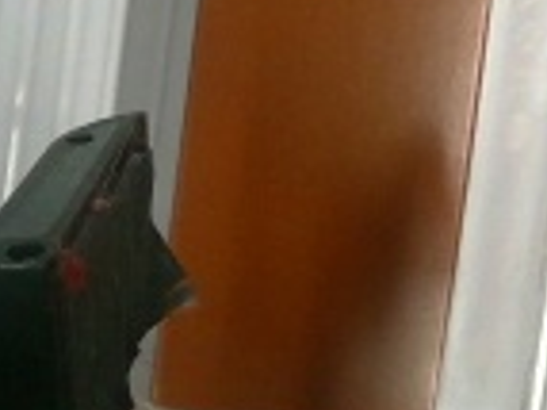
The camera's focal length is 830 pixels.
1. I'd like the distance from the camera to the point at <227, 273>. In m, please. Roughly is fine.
0.13 m
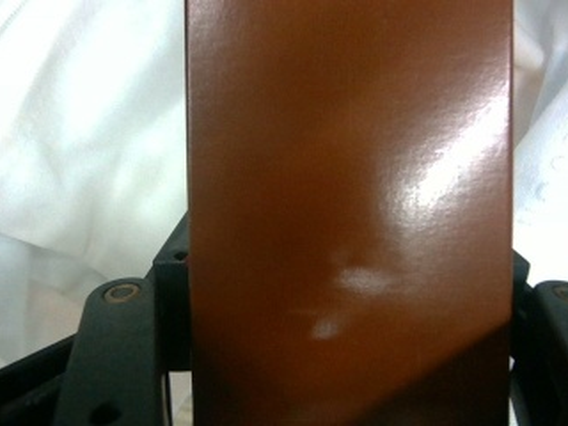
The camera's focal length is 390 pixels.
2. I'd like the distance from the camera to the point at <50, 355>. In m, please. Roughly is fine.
0.07 m
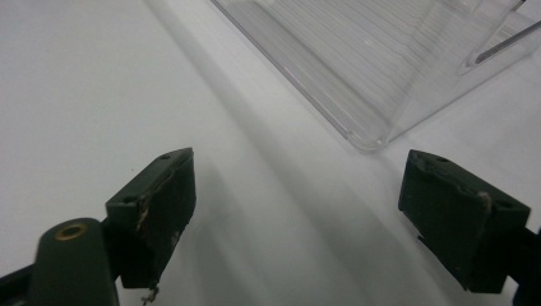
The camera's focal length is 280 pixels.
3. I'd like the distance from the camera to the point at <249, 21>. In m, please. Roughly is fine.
0.18 m
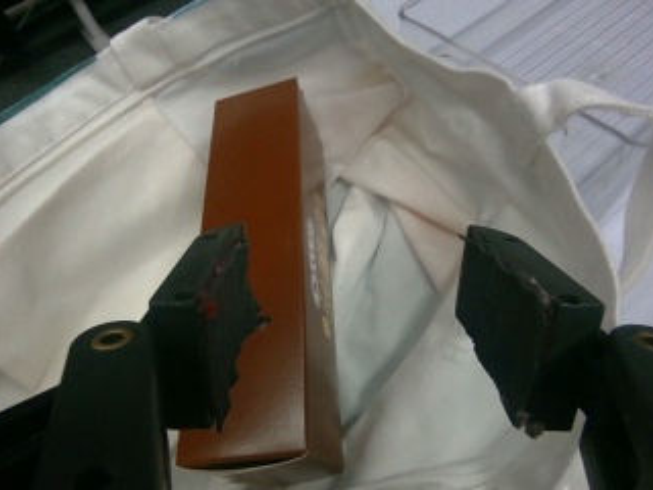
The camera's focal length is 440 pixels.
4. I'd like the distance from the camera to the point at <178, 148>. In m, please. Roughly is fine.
0.26 m
